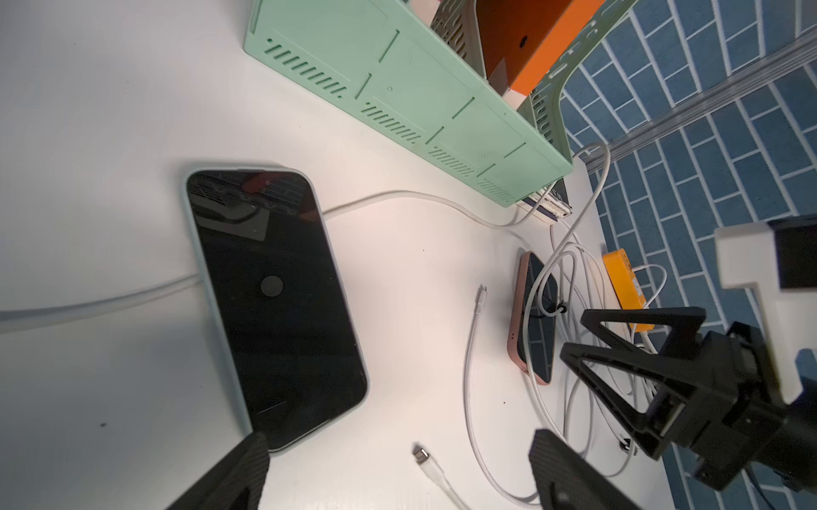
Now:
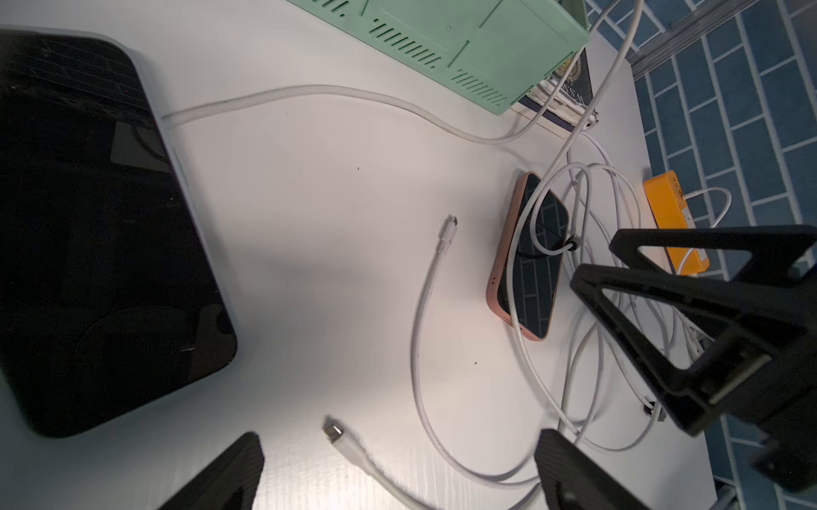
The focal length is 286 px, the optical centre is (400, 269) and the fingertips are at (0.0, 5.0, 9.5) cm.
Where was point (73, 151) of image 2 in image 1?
[282, 244]
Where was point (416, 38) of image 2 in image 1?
[459, 159]
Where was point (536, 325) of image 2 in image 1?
[544, 371]
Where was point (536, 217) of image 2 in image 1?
[541, 291]
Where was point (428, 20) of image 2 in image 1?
[470, 150]
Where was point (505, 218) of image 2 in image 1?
[515, 286]
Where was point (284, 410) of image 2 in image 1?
[390, 439]
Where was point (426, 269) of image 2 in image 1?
[469, 327]
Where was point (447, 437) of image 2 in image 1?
[491, 464]
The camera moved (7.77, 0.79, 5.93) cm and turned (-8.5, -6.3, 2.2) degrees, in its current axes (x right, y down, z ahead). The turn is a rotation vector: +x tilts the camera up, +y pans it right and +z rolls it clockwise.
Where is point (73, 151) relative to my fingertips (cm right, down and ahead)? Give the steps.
In image 1: (282, 244)
Lens distortion: small
Without the rotation = (282, 244) rotated by (8.5, 6.3, -2.2) degrees = (314, 206)
Shift in x = 314 - 73 = 241 px
Pixels from centre = 314 - 400 = -86 px
Depth = (focal length * move right - pixels from centre * move ahead) / shift = (286 * 7.77 - (-86) * 5.93) / 241 = (2222.22 - (-509.98)) / 241 = 2732.2 / 241 = 11.3 cm
Right of the camera: about -12.9 cm
Down from the camera: about -4.5 cm
Offset = (right, down, depth) - fingertips = (-12.9, -4.5, 11.3) - (0.0, 5.0, 9.5) = (-12.9, -9.5, 1.8) cm
Between the fingers? no
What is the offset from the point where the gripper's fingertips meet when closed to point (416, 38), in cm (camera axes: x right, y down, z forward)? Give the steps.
In image 1: (459, 159)
Lens distortion: small
Without the rotation = (459, 159) rotated by (8.5, 6.3, -2.2) degrees = (493, 99)
Shift in x = 493 - 416 = 77 px
Pixels from centre = 493 - 400 = 93 px
Depth = (focal length * move right - pixels from centre * move ahead) / shift = (286 * 7.77 - 93 * 5.93) / 77 = (2222.22 - 551.49) / 77 = 1670.73 / 77 = 21.7 cm
Right of the camera: about 1.2 cm
Down from the camera: about -16.6 cm
Offset = (right, down, depth) - fingertips = (1.2, -16.6, 21.7) - (0.0, 5.0, 9.5) = (1.2, -21.6, 12.2) cm
Between the fingers? no
